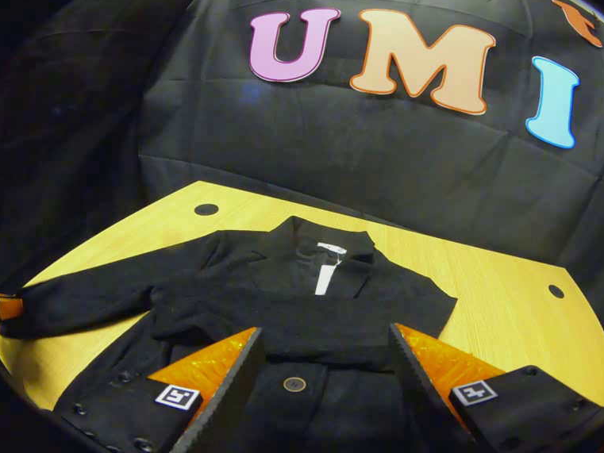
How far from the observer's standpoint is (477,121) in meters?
0.50

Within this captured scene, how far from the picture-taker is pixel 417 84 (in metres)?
0.53

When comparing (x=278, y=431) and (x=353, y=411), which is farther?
(x=353, y=411)

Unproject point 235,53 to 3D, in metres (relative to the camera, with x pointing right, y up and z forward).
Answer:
(-0.230, 0.642, 0.656)

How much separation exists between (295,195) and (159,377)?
0.74 metres

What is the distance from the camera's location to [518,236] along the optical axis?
21.25 inches

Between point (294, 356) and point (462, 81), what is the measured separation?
2.414ft

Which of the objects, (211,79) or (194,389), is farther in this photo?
(211,79)

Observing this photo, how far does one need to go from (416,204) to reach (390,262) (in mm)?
323

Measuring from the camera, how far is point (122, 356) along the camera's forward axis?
186 mm

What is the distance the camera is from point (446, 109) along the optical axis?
525 millimetres

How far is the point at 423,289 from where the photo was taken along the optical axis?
0.35m

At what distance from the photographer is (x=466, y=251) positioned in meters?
0.49

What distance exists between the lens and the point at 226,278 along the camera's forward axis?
35.4 centimetres

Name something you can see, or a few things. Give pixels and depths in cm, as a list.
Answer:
- black garment (328, 408): 18.0 cm
- yellow wooden table (518, 321): 29.4 cm

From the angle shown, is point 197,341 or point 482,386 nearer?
point 482,386

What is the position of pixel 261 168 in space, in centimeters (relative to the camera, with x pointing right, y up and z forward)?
(-12.8, 20.8, 79.9)

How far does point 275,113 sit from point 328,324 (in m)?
0.68
